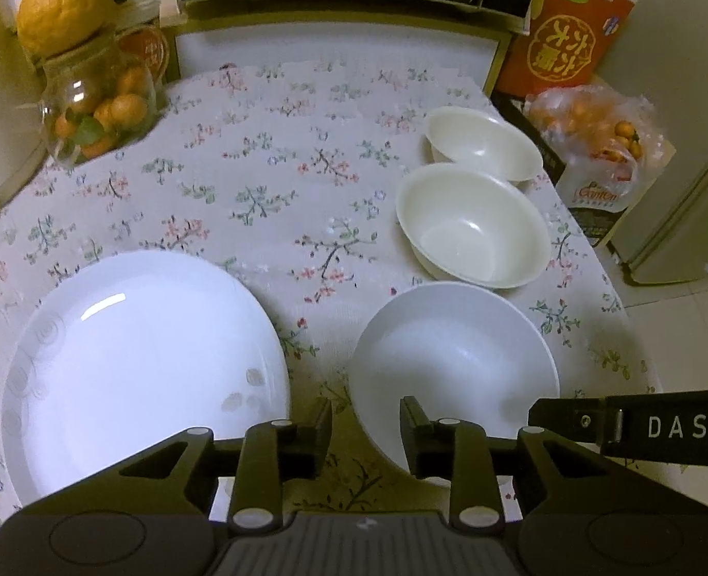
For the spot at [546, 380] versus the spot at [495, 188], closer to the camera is the spot at [546, 380].
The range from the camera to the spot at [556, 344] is 244 millimeters.
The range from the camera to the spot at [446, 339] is 204 millimeters.
